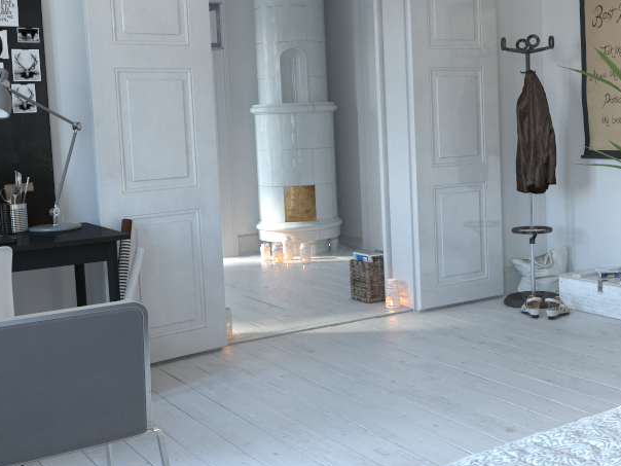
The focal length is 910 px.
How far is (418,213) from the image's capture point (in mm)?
5480

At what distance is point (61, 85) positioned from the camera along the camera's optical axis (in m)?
4.48

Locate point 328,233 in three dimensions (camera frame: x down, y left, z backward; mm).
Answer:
(-1, -162, -8068)

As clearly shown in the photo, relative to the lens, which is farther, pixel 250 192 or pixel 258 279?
pixel 250 192

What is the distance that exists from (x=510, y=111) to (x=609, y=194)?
0.84m

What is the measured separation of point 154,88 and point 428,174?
178 cm

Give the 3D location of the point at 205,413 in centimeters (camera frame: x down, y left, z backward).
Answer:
(75, 44, -390)

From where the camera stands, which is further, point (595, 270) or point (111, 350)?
point (595, 270)

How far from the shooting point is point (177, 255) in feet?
15.5

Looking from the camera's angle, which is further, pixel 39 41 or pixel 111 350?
pixel 39 41

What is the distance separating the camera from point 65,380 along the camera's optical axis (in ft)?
7.26

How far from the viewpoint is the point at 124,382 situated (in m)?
2.29

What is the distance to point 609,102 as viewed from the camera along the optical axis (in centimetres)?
547

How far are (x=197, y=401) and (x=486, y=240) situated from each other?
2437 mm

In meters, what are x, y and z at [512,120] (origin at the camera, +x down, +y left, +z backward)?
(-0.74, -1.33, -5.89)

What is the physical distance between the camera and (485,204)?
5.73 metres

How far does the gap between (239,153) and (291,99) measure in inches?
28.2

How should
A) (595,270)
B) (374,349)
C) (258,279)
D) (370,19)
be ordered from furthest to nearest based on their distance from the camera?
(370,19), (258,279), (595,270), (374,349)

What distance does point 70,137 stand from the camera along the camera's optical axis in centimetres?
453

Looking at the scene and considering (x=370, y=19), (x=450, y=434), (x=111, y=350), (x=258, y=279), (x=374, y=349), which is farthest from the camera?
(x=370, y=19)

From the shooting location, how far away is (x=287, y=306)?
598 cm

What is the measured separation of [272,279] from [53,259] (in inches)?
130

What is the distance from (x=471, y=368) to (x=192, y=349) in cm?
146
